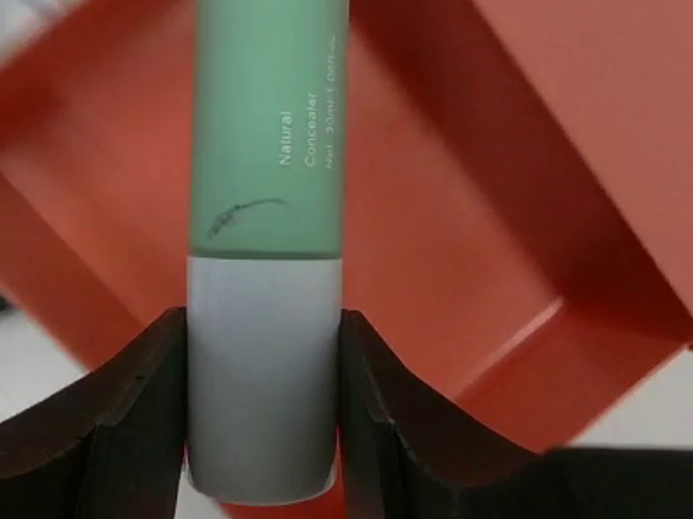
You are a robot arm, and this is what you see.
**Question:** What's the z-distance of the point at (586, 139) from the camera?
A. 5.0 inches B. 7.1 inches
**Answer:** B. 7.1 inches

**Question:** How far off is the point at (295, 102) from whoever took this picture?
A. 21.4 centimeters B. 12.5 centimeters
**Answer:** B. 12.5 centimeters

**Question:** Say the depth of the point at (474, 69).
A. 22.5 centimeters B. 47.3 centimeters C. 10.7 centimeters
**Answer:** A. 22.5 centimeters

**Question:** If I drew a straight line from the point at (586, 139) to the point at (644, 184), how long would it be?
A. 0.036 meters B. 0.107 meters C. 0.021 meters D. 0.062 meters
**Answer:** C. 0.021 meters

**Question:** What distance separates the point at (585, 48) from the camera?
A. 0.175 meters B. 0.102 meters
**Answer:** A. 0.175 meters

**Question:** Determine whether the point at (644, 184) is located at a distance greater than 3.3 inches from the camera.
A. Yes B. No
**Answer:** A. Yes

